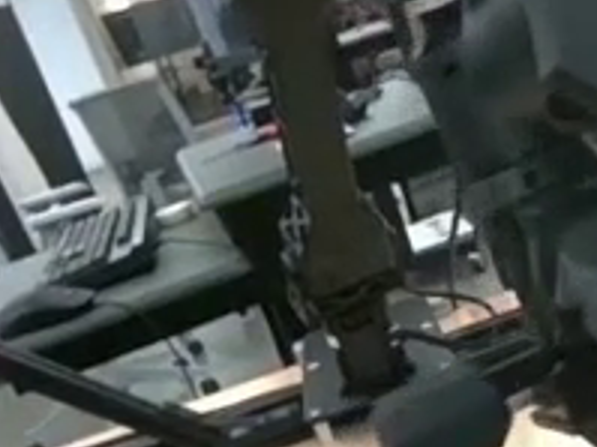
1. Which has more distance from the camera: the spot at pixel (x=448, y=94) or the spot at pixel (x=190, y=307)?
the spot at pixel (x=190, y=307)
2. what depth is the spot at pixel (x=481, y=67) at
around 31.5 cm
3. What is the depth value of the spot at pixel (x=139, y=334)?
around 113.7 cm
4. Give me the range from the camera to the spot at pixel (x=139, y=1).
around 455.6 cm
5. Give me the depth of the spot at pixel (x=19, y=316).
around 116.0 cm
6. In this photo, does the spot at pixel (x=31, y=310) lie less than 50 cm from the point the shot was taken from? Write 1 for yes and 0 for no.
0
